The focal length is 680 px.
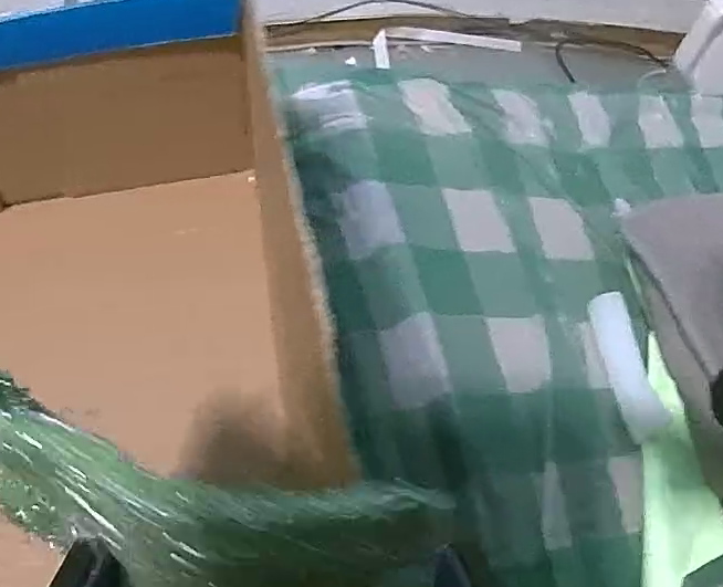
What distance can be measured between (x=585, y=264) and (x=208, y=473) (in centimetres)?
20.5

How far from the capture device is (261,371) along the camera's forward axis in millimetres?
275

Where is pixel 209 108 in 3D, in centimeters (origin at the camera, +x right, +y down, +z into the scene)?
(-6.3, -8.0, 27.9)

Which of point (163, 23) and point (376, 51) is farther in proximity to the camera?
point (376, 51)

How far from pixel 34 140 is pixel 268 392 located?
151 mm

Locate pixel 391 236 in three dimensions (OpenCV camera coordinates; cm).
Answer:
(1.3, -2.5, 29.4)

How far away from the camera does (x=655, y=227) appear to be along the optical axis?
316 mm

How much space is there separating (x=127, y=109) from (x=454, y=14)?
2.549 feet

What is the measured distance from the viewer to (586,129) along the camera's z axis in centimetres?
36.2

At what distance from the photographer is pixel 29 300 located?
27.9 cm

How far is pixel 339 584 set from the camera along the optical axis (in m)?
0.12

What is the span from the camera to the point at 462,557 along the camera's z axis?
3.93 inches

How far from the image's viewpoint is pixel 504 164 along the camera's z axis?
340mm

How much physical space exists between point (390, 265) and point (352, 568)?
0.602 ft

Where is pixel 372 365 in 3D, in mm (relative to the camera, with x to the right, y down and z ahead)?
(4, 29, 272)

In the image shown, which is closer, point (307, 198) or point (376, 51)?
point (307, 198)

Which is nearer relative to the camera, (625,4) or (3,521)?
(3,521)

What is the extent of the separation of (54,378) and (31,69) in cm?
12.9

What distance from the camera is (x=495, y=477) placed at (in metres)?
0.25

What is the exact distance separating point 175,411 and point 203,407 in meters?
0.01

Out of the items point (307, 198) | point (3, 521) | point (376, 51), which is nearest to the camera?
point (3, 521)

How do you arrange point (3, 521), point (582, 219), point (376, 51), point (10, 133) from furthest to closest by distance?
point (376, 51)
point (582, 219)
point (10, 133)
point (3, 521)

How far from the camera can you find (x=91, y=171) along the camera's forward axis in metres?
0.29
